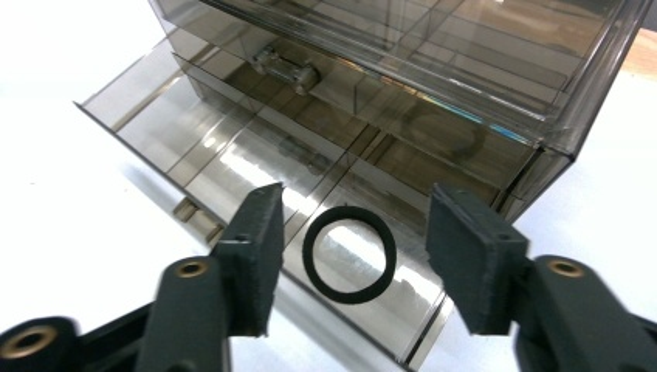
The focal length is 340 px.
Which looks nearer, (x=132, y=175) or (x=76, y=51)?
(x=132, y=175)

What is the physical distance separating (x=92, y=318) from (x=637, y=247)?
310mm

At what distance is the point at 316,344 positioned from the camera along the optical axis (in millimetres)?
174

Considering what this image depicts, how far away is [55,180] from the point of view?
244 mm

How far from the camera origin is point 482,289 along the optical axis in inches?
2.85

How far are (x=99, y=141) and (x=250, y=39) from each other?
0.564 feet

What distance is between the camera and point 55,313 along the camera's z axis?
0.192 meters

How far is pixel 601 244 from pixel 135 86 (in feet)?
0.967

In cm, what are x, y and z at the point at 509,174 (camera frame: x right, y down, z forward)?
(6.6, -0.4, 12.3)

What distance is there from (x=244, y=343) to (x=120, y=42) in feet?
1.027

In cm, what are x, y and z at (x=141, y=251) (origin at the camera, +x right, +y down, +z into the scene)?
(-11.6, 4.1, 20.8)

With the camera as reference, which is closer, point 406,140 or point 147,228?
point 406,140

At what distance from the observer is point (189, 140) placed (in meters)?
0.254

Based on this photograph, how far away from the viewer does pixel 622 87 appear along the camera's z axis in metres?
0.247

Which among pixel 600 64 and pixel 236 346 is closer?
pixel 600 64

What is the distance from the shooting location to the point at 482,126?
0.114m

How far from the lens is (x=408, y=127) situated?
14.0 cm
